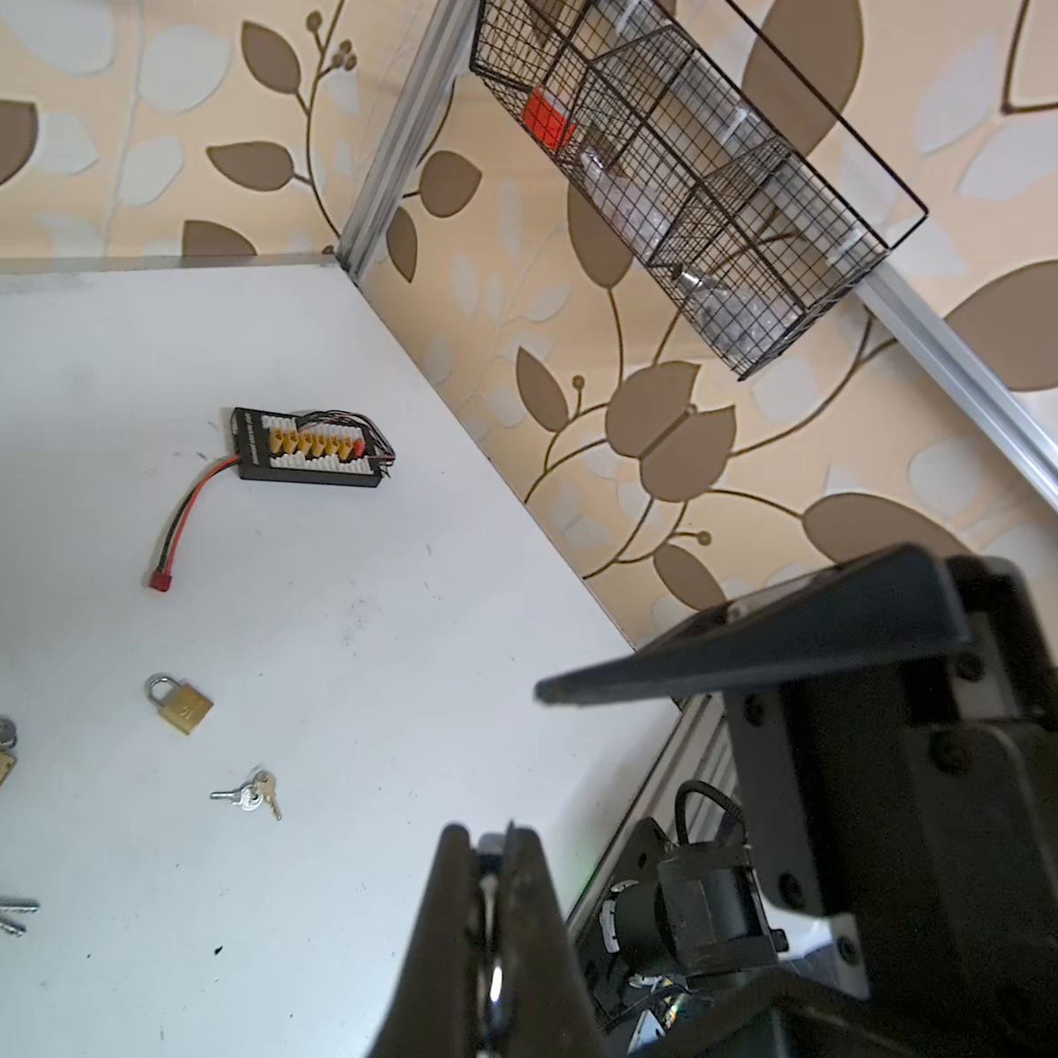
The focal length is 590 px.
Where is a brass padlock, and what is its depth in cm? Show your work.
Position in the image: (187, 703)
Endpoints: (148, 681), (201, 720)
Apparent size = √((201 - 148)² + (720 - 681)²) = 66 px
Actual size ≈ 4.6 cm
Distance from the camera = focal length · actual size / apparent size = 590 · 4.6 / 66 = 41.1 cm
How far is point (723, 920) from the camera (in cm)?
40.3
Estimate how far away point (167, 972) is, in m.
0.338
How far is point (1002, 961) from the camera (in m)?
0.104
